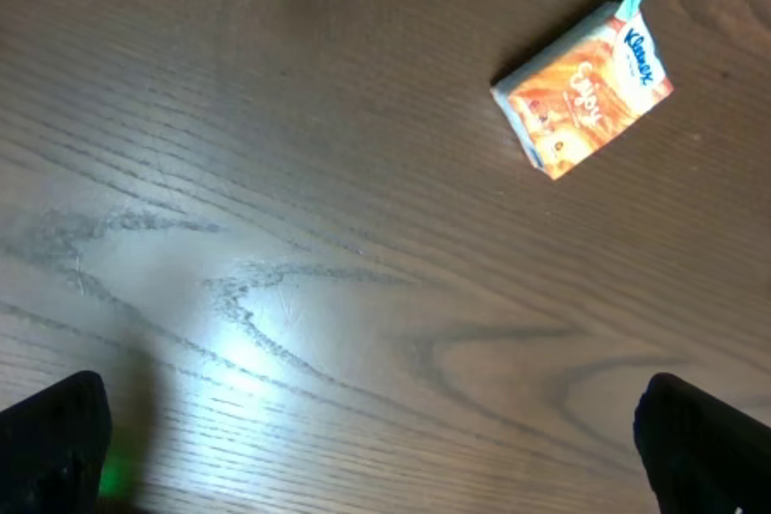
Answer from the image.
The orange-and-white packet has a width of 75 mm.
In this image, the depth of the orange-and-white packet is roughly 257 mm.
